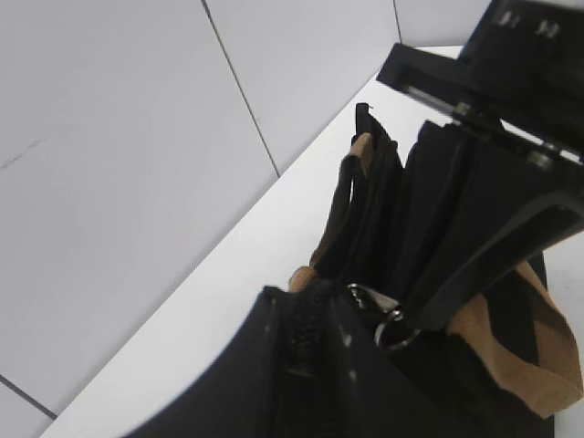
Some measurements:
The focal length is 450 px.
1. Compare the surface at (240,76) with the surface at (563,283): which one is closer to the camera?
The surface at (563,283), it seems.
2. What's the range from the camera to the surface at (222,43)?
Somewhere near 47.6 cm.
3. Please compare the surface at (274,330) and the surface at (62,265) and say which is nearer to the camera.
The surface at (274,330), it seems.
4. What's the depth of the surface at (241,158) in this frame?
Maybe 54.3 cm.
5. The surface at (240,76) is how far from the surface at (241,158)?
The distance is about 9.6 cm.
